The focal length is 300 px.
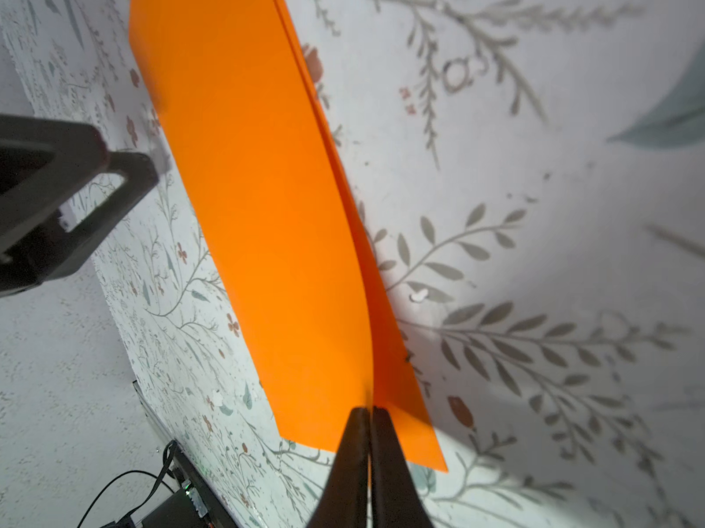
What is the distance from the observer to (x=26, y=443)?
1.734 feet

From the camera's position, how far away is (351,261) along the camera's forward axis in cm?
9.4

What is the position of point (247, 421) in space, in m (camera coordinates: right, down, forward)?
(-0.073, 0.104, 0.218)

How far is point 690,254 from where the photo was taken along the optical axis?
4.4 centimetres

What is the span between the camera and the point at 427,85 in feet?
0.210

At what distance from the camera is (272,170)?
107 mm

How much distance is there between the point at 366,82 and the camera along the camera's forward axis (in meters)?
0.074

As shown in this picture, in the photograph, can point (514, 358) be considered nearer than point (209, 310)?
Yes

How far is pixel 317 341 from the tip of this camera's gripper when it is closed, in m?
0.038

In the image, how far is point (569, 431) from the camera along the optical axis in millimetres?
66

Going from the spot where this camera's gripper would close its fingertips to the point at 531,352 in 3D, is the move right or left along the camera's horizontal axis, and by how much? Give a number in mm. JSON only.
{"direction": "right", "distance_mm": 36}

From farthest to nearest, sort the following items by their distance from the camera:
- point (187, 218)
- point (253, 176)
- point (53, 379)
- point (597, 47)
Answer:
point (53, 379)
point (187, 218)
point (253, 176)
point (597, 47)

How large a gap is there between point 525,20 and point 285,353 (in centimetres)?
13.8

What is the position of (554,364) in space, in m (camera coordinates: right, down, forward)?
(0.045, 0.021, 0.063)

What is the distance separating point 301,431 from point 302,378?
0.038m

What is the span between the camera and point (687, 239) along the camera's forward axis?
0.044m

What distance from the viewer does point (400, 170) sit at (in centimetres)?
7.5

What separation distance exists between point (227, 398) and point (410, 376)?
7.46 inches

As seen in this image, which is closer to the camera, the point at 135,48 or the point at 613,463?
the point at 613,463

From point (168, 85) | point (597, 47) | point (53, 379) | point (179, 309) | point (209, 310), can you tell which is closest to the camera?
point (597, 47)

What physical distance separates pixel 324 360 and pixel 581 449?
86 mm

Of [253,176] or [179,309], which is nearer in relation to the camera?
[253,176]

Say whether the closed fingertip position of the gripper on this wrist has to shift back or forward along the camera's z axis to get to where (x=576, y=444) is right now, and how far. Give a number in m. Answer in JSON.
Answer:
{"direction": "back", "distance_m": 0.030}

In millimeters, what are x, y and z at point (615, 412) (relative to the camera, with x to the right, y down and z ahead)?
(54, 29, 58)

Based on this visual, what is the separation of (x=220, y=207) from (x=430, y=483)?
5.46 inches

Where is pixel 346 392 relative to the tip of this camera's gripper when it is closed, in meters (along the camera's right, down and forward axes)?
(-0.007, -0.001, 0.023)

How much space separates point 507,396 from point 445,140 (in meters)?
0.061
